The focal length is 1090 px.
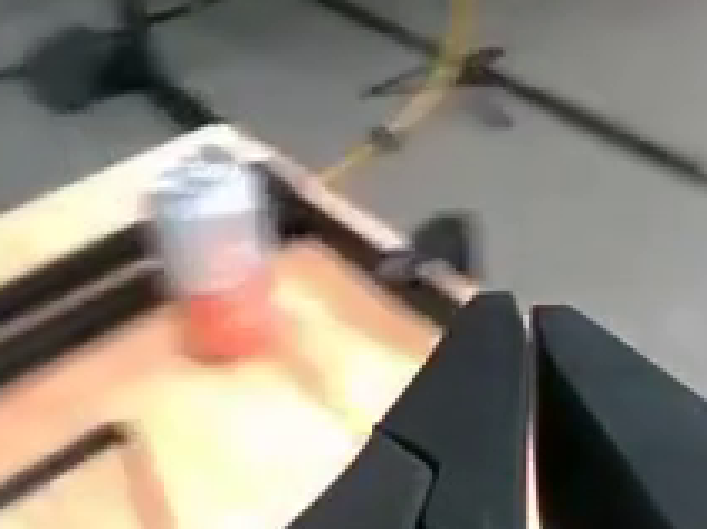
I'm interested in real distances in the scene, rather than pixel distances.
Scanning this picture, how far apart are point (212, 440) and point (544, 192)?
1.773m

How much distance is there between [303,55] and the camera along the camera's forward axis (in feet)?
9.835

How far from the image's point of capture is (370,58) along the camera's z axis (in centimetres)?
293.0

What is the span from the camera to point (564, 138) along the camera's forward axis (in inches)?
98.00

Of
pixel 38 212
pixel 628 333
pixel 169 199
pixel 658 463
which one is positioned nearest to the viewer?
pixel 658 463

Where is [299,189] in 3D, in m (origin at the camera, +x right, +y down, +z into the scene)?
(-0.037, -0.056, 0.795)

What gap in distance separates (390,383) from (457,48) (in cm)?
232.4

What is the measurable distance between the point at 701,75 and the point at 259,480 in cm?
234.4

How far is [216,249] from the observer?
637 millimetres

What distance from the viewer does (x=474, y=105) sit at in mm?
2669

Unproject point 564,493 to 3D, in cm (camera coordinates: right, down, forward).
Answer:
(1.7, 1.8, 8.6)

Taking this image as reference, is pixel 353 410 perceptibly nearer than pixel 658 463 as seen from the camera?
No

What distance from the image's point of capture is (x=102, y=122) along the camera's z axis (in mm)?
2743

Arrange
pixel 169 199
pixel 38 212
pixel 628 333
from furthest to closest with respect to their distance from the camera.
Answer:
1. pixel 628 333
2. pixel 38 212
3. pixel 169 199

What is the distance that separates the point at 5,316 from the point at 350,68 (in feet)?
7.337

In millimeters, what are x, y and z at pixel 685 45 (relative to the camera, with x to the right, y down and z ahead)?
(889, -586, 2796)

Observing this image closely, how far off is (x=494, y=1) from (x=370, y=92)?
645mm

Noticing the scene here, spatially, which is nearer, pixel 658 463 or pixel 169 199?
pixel 658 463

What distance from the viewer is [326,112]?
2.710 m

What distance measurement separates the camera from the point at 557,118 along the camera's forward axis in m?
2.564

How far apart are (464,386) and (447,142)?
8.131ft

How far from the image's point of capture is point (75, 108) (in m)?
2.827
